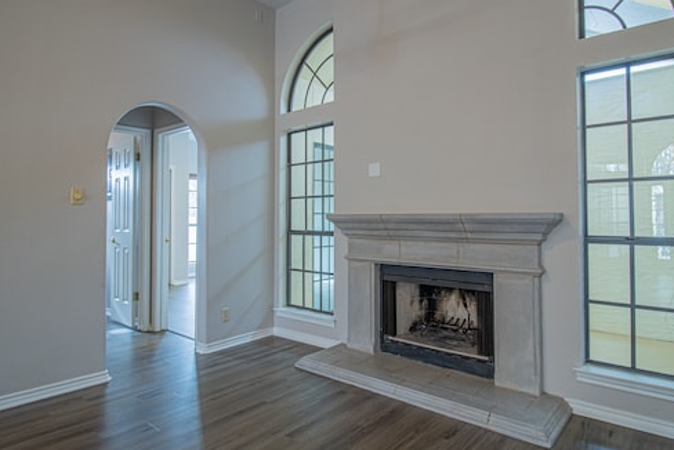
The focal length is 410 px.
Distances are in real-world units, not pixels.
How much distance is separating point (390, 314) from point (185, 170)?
6.68 m

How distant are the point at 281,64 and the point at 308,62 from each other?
0.32 meters

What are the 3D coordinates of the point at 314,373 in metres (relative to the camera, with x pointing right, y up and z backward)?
(-0.18, -1.21, -3.46)

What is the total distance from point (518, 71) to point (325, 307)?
9.28 ft

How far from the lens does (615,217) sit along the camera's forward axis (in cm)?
255

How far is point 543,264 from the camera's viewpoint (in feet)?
8.98

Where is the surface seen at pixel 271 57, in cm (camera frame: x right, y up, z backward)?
(-72, 187, -459)

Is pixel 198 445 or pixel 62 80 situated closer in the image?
pixel 198 445

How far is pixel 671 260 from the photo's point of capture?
237cm

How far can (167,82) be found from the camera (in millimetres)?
3771

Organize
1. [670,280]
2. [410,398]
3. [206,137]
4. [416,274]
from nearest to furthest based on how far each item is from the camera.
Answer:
[670,280] < [410,398] < [416,274] < [206,137]

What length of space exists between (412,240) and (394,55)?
1.64 metres

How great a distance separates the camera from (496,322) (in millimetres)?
2900

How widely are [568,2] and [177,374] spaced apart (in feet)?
13.3

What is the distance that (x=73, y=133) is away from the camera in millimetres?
3248

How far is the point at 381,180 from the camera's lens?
12.1 ft

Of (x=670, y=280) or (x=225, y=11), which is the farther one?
(x=225, y=11)

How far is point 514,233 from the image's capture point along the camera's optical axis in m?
2.76

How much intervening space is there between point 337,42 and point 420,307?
8.75 feet

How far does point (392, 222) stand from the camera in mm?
3383

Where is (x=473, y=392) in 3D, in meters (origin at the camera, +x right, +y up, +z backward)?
(0.92, -1.13, -2.78)

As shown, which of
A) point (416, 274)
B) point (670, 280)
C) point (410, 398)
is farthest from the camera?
point (416, 274)

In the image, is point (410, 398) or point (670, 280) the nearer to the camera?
point (670, 280)
